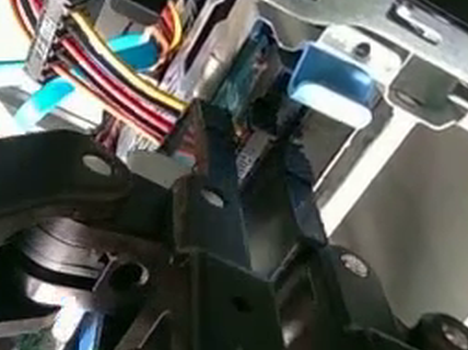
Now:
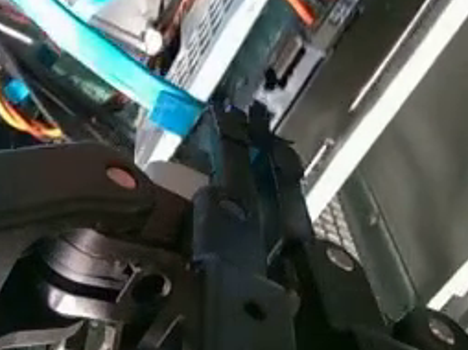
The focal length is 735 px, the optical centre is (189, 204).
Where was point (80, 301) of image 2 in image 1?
moved
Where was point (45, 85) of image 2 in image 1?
out of view
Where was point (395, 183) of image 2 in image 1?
hidden
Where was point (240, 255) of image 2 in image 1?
on the gripper
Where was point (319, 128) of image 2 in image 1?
hidden
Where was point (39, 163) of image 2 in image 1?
on the gripper
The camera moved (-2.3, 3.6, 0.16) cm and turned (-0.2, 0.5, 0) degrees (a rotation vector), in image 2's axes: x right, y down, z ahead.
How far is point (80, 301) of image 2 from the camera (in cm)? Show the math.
Match in image 1: it moved, so can't triangulate
Depth by eye ≈ 10.7 cm
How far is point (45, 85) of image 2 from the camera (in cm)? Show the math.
Match in image 1: out of view, so can't triangulate
Depth by eye ≈ 25.6 cm
